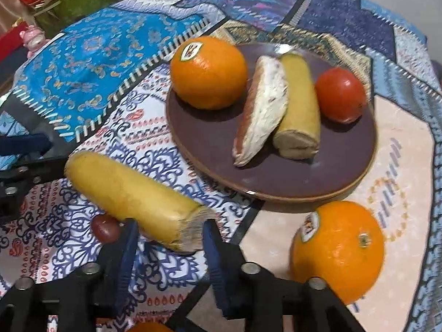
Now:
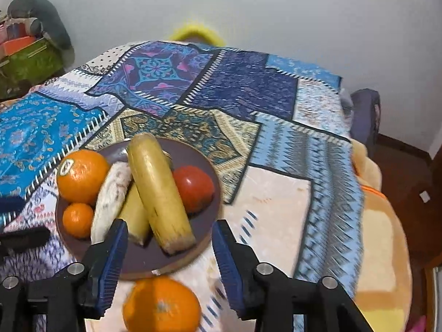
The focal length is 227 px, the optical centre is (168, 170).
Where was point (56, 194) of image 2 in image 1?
[160, 96]
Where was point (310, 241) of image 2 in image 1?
[437, 185]
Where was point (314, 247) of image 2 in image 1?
[441, 191]
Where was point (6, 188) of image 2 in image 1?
[80, 97]
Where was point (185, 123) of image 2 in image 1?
[300, 42]
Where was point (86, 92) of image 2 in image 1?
[173, 5]
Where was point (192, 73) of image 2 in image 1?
[289, 0]
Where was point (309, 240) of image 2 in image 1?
[437, 183]
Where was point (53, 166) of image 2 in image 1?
[149, 67]
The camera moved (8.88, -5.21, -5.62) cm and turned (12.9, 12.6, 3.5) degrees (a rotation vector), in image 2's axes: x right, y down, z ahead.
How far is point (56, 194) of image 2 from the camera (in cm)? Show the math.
In image 1: (160, 96)
Lens distortion: too large to triangulate
Depth by eye: about 27.0 cm
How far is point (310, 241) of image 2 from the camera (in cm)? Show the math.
In image 1: (437, 185)
Lens distortion: too large to triangulate
Depth by eye: about 20.6 cm
